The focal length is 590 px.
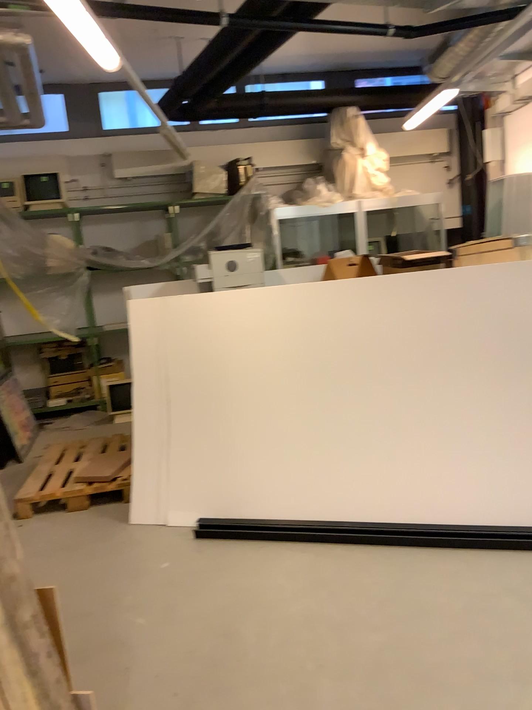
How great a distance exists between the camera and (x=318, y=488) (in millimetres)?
3348

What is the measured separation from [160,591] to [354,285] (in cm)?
187

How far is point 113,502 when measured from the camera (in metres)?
3.95

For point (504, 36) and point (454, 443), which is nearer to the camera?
point (454, 443)

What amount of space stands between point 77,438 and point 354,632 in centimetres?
325

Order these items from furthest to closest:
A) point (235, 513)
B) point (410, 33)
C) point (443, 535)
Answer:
1. point (410, 33)
2. point (235, 513)
3. point (443, 535)

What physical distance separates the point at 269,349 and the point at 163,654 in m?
1.70

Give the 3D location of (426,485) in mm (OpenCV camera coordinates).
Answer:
(873, 744, 3174)

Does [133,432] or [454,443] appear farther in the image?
[133,432]

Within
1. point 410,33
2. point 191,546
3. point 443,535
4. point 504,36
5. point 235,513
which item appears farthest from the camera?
point 410,33

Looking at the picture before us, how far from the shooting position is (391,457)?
324 centimetres

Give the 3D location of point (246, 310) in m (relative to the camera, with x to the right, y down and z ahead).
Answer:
(-0.11, -0.22, 3.49)

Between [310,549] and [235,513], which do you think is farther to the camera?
[235,513]

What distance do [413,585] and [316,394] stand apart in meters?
1.14

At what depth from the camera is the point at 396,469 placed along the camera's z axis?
10.6 feet

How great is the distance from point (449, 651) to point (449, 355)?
1.46 metres

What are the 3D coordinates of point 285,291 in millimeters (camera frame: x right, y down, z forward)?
(120, -325, 3420)

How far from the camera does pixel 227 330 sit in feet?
11.6

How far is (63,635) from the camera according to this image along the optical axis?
2500 mm

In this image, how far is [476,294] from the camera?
3043mm

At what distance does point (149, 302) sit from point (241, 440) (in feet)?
3.39

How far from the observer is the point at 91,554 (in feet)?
10.6

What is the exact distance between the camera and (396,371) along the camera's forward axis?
3.23 meters
